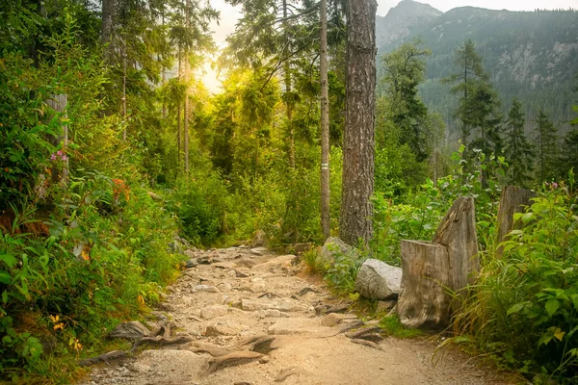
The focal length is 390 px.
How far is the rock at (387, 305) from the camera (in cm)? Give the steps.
Edges: (377, 303), (396, 303)
True size ≈ 25.7 cm
Size in pixels = 396 − 377 = 19 px
Distance = focal length × true size ÷ size in pixels = 390 × 25.7 ÷ 19 = 527.5 cm
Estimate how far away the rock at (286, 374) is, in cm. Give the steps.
Edges: (274, 381), (299, 369)
True size ≈ 25.8 cm
Size in pixels = √((299 − 274)² + (381 − 369)²) = 28 px
Distance = focal length × true size ÷ size in pixels = 390 × 25.8 ÷ 28 = 359.4 cm
